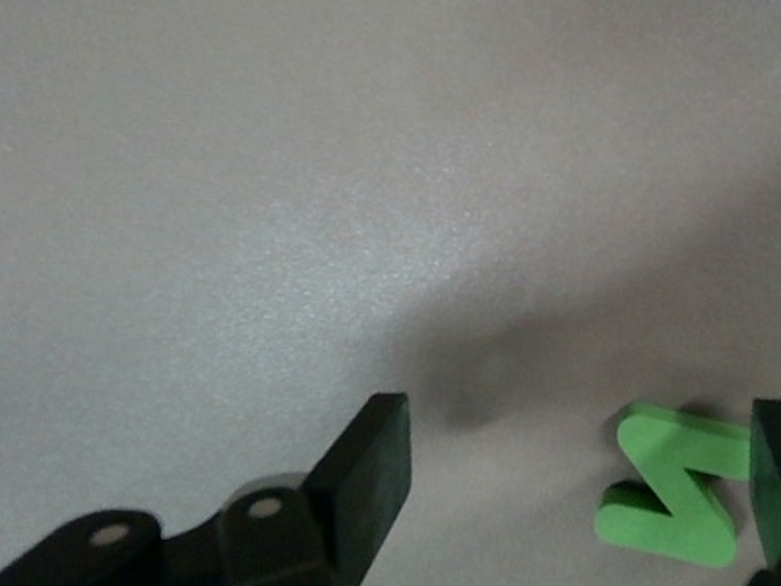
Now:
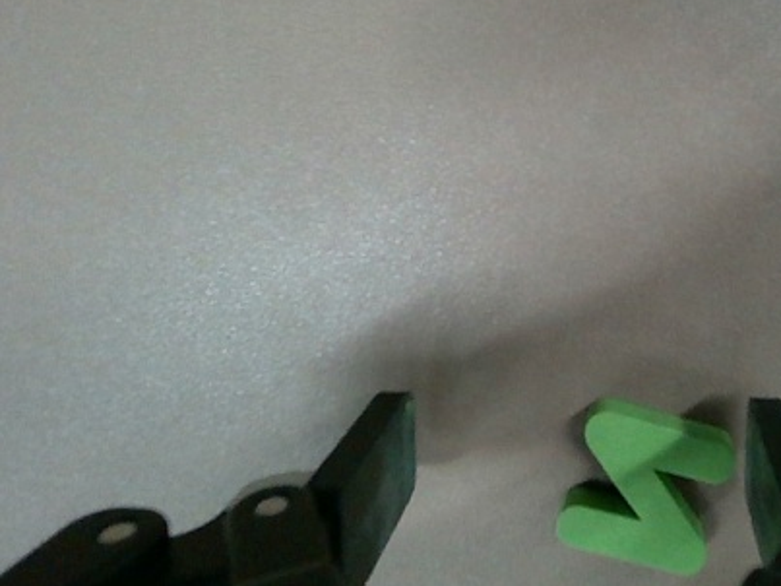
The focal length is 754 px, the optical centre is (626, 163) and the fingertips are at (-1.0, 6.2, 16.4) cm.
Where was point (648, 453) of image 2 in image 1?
[676, 452]
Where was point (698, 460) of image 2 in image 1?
[724, 458]
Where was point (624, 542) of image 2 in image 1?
[659, 538]
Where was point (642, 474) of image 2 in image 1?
[672, 473]
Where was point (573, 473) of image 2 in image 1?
[609, 473]
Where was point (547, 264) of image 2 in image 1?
[575, 278]
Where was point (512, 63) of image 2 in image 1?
[534, 92]
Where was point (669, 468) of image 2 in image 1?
[697, 466]
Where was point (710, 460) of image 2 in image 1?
[735, 458]
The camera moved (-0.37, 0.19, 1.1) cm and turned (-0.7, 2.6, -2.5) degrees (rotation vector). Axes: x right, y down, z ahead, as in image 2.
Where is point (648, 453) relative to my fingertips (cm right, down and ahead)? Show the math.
Match in image 1: (676, 452)
Lens distortion: small
With the camera's turn undone = (676, 452) rotated by (0.7, -2.6, 2.5) degrees = (629, 442)
Disparity in x = 629 − 648 = -19 px
Pixels from centre = 629 − 626 = 3 px
Depth = (focal length × move right − pixels from centre × move ahead) ÷ disparity = (754 × (-0.37) − 3 × 1.1) ÷ (-19) = (-278.98 − 3.3) ÷ (-19) = -282.28 ÷ (-19) = 14.9 cm
Right of the camera = (x − centre x) × depth ÷ focal length = (648 − 626) × 14.9 ÷ 754 = 0.4 cm
Down from the camera = (y − centre y) × depth ÷ focal length = (453 − 163) × 14.9 ÷ 754 = 5.7 cm
Offset = (right, down, depth) − fingertips = (0.4, 5.7, 14.9) − (-1.0, 6.2, 16.4) = (1.4, -0.5, -1.5) cm
Between the fingers? yes
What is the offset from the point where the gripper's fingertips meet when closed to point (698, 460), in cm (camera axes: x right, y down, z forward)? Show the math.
Match in image 1: (724, 458)
Lens distortion: small
With the camera's turn undone = (724, 458) rotated by (0.7, -2.6, 2.5) degrees = (676, 449)
Disparity in x = 676 − 698 = -22 px
Pixels from centre = 676 − 626 = 50 px
Depth = (focal length × move right − pixels from centre × move ahead) ÷ disparity = (754 × (-0.37) − 50 × 1.1) ÷ (-22) = (-278.98 − 55) ÷ (-22) = -333.98 ÷ (-22) = 15.2 cm
Right of the camera = (x − centre x) × depth ÷ focal length = (698 − 626) × 15.2 ÷ 754 = 1.5 cm
Down from the camera = (y − centre y) × depth ÷ focal length = (460 − 163) × 15.2 ÷ 754 = 6.0 cm
Offset = (right, down, depth) − fingertips = (1.5, 6.0, 15.2) − (-1.0, 6.2, 16.4) = (2.5, -0.2, -1.2) cm
Between the fingers? maybe
